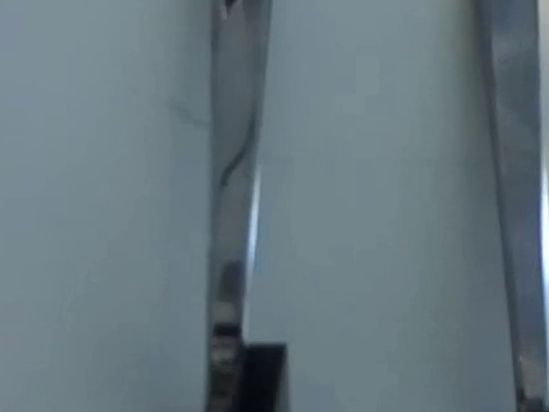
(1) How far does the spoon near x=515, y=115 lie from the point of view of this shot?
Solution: 18.1 cm
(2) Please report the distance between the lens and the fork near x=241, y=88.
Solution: 18.3 cm
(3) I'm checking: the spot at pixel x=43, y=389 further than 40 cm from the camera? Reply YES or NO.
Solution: NO
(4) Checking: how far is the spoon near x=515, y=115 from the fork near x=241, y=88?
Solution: 5.3 cm
